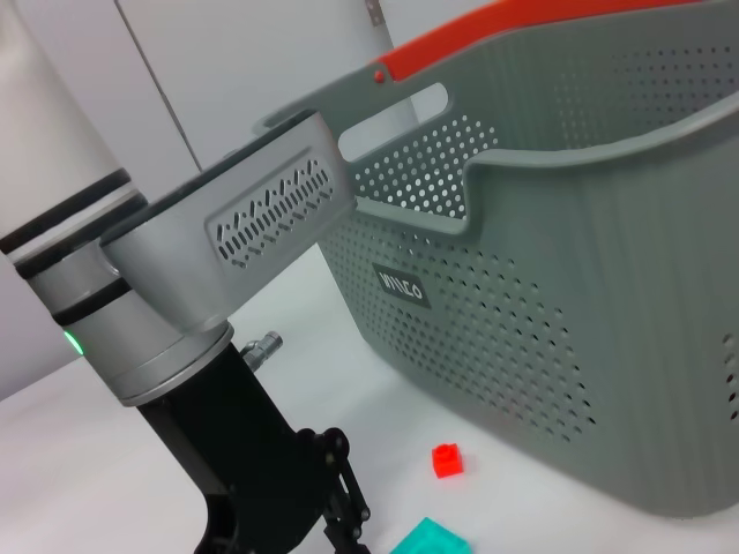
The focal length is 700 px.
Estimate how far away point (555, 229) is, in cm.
26.2
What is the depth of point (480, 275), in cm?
32.2
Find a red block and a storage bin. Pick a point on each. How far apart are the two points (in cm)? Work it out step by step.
Red block: pixel (447, 459), depth ≈ 40.6 cm
Storage bin: pixel (554, 289), depth ≈ 28.4 cm
Offset in the image plane ≈ 10.5 cm
Depth offset = 40.6 − 28.4 = 12.2 cm
Total distance = √(offset in the image plane² + depth offset²) = √(10.5² + 12.2²) = 16.1 cm
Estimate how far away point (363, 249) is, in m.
0.425
